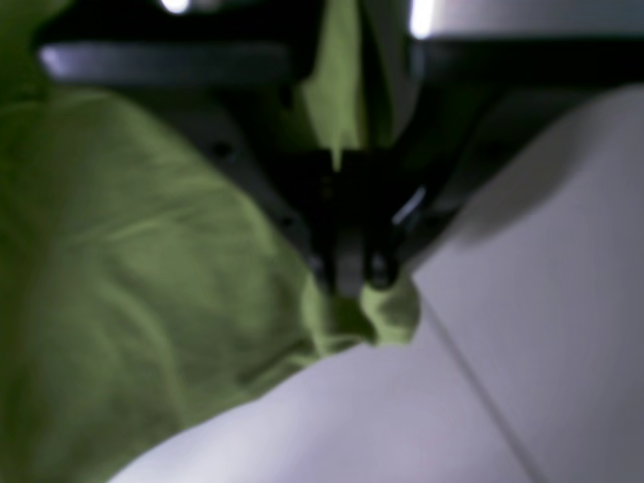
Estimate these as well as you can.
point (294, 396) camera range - 18 centimeters
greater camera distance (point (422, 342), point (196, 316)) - point (196, 316)
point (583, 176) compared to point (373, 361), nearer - point (583, 176)
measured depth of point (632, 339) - 12 centimeters
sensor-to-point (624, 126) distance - 12 centimeters
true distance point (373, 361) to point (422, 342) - 3 centimeters
